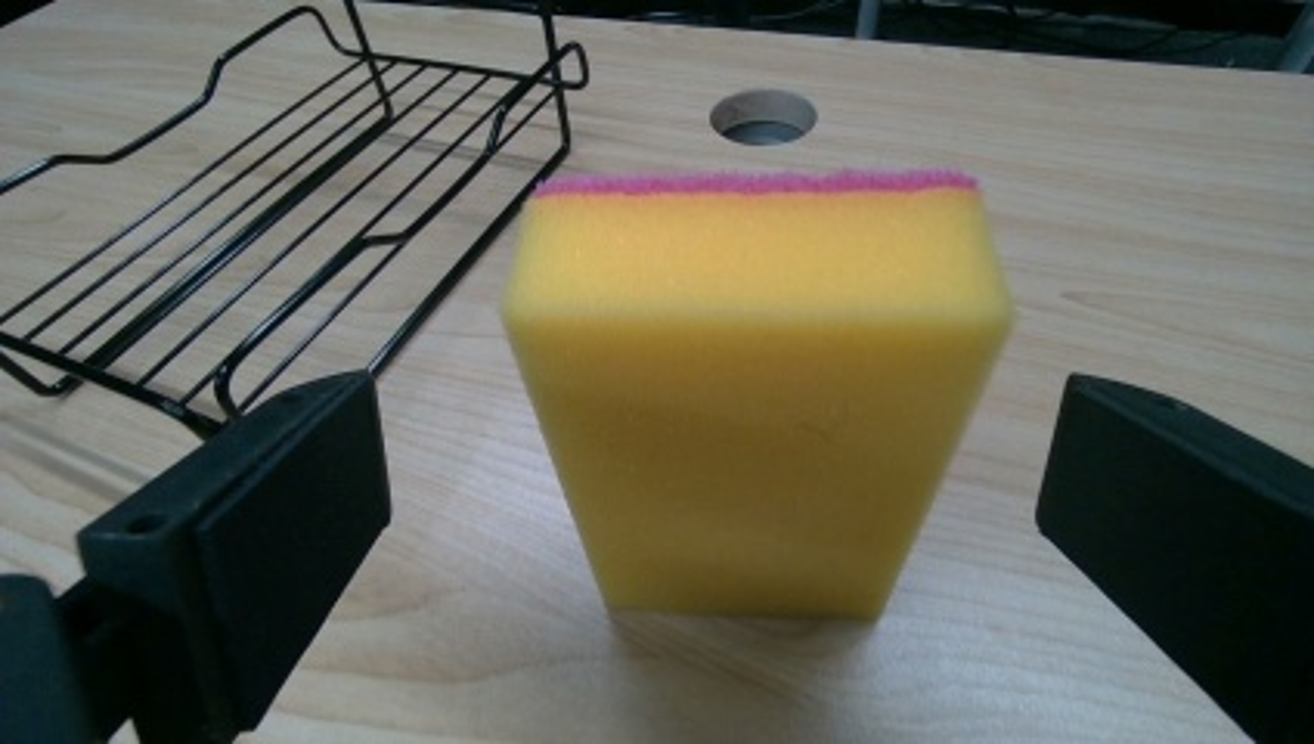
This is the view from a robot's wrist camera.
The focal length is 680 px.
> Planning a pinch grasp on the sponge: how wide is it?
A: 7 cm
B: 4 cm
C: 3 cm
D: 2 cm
A
